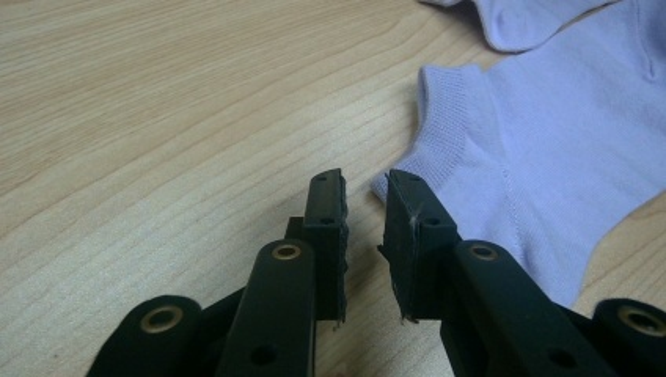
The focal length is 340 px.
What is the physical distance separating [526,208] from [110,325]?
14.1 centimetres

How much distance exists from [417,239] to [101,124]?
0.122m

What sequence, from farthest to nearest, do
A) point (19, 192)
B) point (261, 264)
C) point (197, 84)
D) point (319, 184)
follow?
point (197, 84) > point (19, 192) > point (319, 184) > point (261, 264)

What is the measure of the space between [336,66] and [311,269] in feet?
0.357

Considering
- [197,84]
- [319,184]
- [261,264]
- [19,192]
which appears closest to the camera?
[261,264]

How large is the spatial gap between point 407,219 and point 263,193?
0.199 feet

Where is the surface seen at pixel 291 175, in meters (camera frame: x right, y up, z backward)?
(-0.015, 0.005, -0.125)

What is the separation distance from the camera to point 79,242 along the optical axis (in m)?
0.107

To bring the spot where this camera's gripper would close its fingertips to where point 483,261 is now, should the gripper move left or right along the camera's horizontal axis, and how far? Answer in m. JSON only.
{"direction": "right", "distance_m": 0.019}

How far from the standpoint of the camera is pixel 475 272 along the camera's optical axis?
2.46 inches

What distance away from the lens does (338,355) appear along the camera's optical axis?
0.329 feet

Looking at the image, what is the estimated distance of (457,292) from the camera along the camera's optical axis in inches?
2.63

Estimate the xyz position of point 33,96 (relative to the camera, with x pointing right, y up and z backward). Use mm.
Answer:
(-114, 35, -128)

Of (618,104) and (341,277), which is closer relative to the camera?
(341,277)

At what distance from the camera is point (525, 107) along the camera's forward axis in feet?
0.478

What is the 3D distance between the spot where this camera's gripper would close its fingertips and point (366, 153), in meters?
0.028

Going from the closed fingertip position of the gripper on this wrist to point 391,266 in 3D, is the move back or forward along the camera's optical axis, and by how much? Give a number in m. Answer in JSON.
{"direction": "back", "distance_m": 0.025}

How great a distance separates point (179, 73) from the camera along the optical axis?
0.140 meters

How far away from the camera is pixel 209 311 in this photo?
2.60 inches

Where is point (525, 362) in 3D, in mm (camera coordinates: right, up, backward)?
(26, -23, -45)

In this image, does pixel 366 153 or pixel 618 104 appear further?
pixel 618 104

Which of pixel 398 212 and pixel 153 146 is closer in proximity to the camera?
pixel 398 212

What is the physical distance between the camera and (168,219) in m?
0.113

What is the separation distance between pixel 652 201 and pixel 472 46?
0.329 ft

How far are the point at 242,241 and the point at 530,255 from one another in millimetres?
97

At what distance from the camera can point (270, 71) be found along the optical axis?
0.477ft

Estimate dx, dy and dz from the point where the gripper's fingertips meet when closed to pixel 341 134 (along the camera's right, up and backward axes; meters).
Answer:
(-0.006, 0.029, -0.021)
